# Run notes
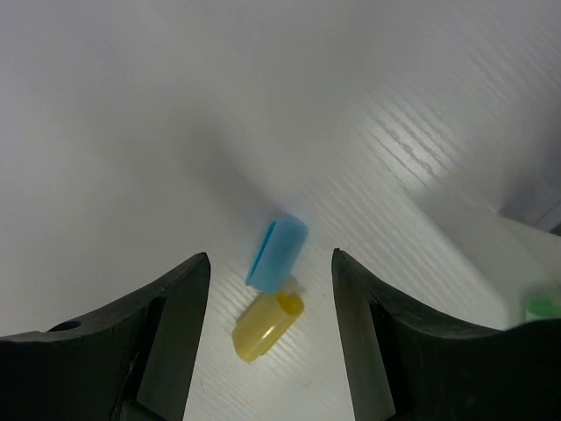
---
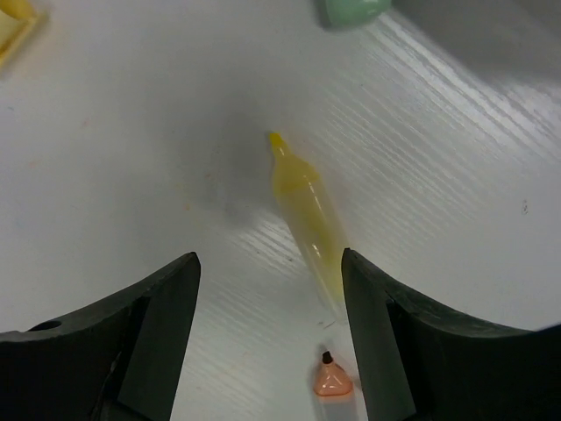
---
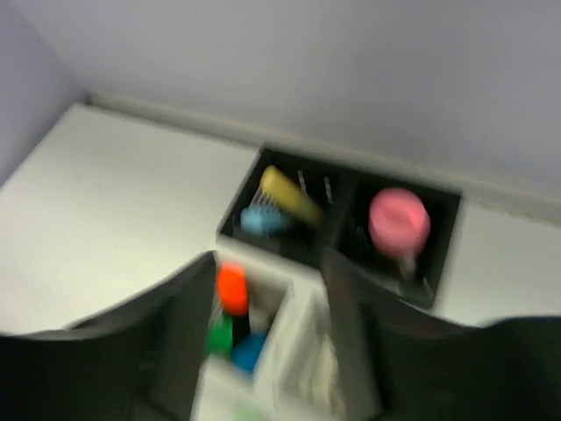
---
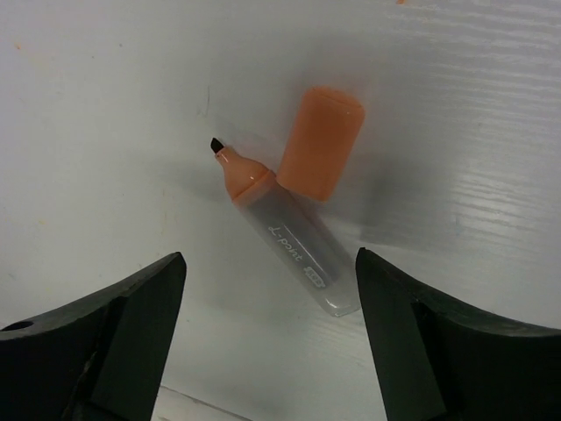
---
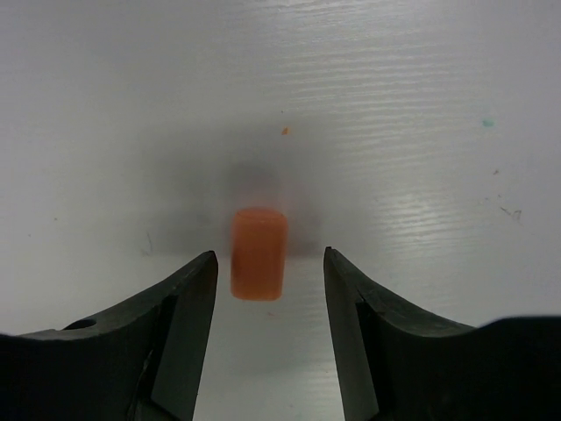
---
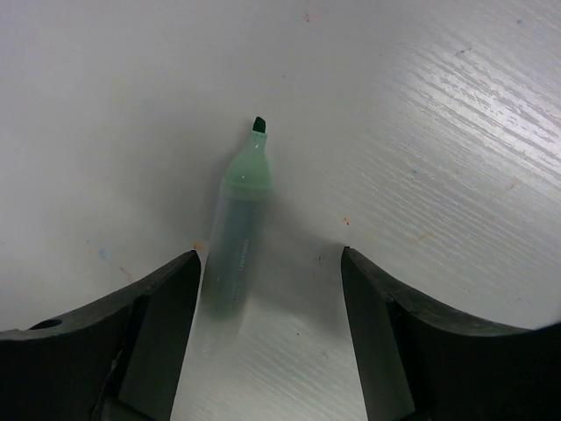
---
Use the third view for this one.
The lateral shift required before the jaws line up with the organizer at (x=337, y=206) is 2 inches to the right.
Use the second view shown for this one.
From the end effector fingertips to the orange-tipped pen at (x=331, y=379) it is 4 inches.
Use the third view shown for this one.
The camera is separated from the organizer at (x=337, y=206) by 12 inches.
